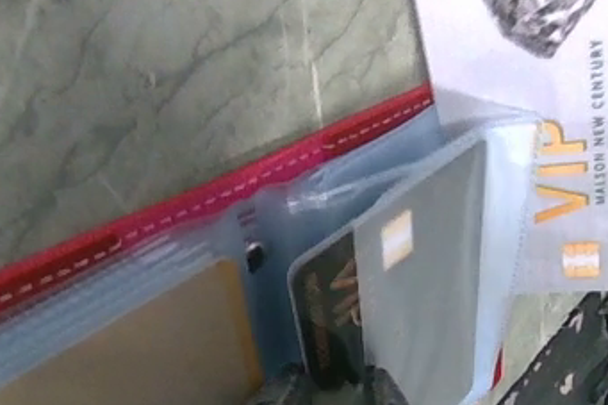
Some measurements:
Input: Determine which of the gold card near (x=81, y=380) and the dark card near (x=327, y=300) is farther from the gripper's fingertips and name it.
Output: the gold card
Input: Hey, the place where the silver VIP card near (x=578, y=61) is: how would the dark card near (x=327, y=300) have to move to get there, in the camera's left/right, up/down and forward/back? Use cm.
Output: right by 4.9 cm / up by 4.7 cm / forward by 0.5 cm
